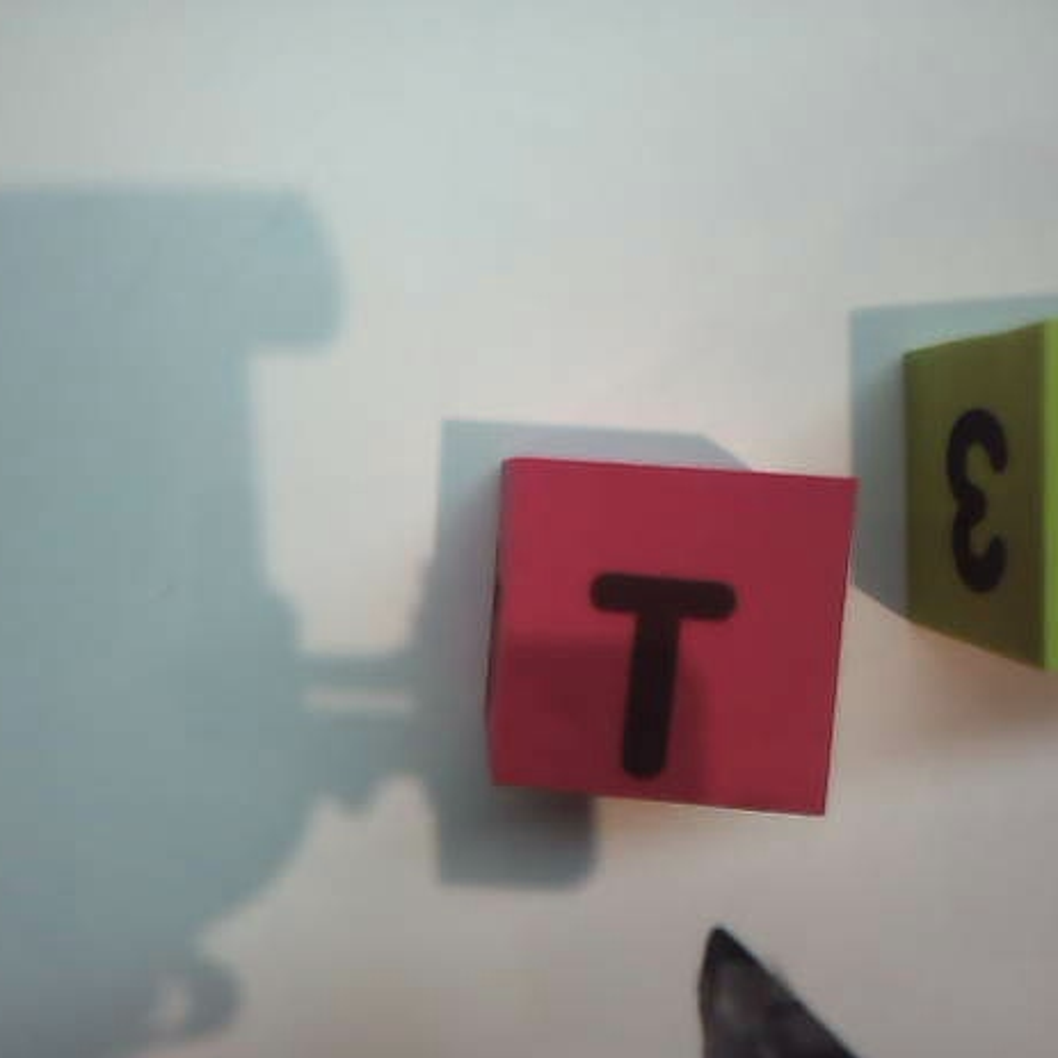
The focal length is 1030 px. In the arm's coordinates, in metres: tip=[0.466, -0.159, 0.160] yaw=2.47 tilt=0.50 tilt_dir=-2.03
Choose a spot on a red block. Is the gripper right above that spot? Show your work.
Red block: at (670, 599)
Spot straight below the gripper: (404, 731)
Offset right in the picture ≈ 0.044 m
Offset up in the picture ≈ 0.032 m
Picture right, in the arm's axes = (cos(yaw), sin(yaw)) = (cos(2.47), sin(2.47)) = (-0.783, 0.622)
Picture up, in the arm's axes = (-sin(yaw), cos(yaw)) = (-0.622, -0.783)
Move = offset right * picture right + offset up * picture up = 0.044 * (-0.783, 0.622) + 0.032 * (-0.622, -0.783) = (-0.054, 0.002) m
New position = tip + move = (0.466, -0.159) + (-0.054, 0.002) = (0.412, -0.157) m
Distance to move = sqrt((-0.054)^2 + 0.002^2) = 0.054 m
Lined up (within 0.02 m)? 0.054 >= 0.02, so no
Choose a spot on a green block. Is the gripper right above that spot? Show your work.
Green block: at (999, 405)
Spot straight below the gripper: (404, 731)
Offset right in the picture ≈ 0.093 m
Offset up in the picture ≈ 0.063 m
Picture right, in the arm's axes = (cos(yaw), sin(yaw)) = (cos(2.47), sin(2.47)) = (-0.783, 0.622)
Picture up, in the arm's axes = (-sin(yaw), cos(yaw)) = (-0.622, -0.783)
Move = offset right * picture right + offset up * picture up = 0.093 * (-0.783, 0.622) + 0.063 * (-0.622, -0.783) = (-0.112, 0.009) m
New position = tip + move = (0.466, -0.159) + (-0.112, 0.009) = (0.354, -0.150) m
Distance to move = sqrt((-0.112)^2 + 0.009^2) = 0.112 m
Lined up (within 0.02 m)? 0.112 >= 0.02, so no
